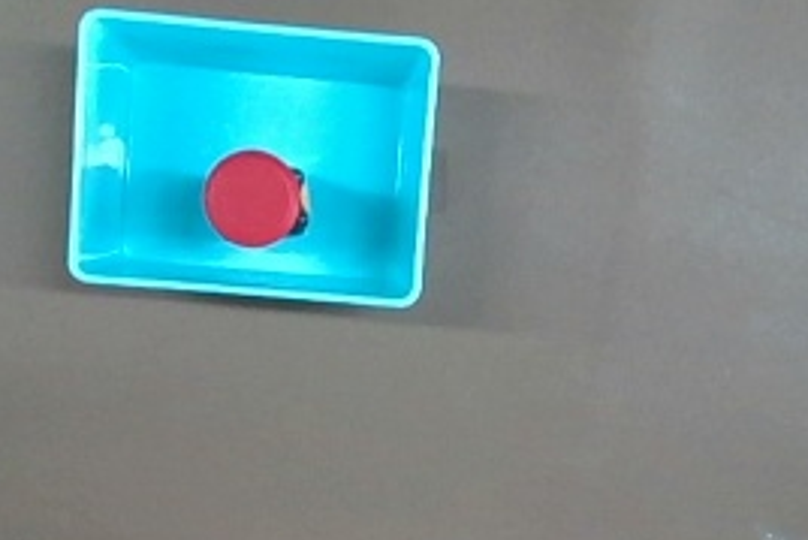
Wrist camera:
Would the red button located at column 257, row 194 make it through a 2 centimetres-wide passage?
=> no
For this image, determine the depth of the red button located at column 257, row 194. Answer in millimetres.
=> approx. 462 millimetres
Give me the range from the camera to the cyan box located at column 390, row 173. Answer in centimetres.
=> approx. 54.3 centimetres
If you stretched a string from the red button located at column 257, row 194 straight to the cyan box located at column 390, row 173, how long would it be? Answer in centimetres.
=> approx. 10.0 centimetres
